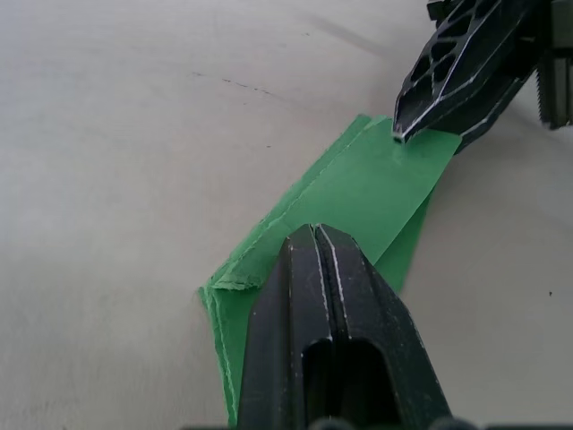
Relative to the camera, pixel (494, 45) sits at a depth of 11.5 centimeters.
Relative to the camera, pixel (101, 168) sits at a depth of 11.4 centimeters.
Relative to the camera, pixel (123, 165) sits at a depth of 11.7 centimeters.
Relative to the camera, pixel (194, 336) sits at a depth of 8.9 centimeters.
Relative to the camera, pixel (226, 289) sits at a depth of 9.6 centimeters.
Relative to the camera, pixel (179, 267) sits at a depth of 9.9 centimeters.
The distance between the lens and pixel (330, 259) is 7.2 centimeters.
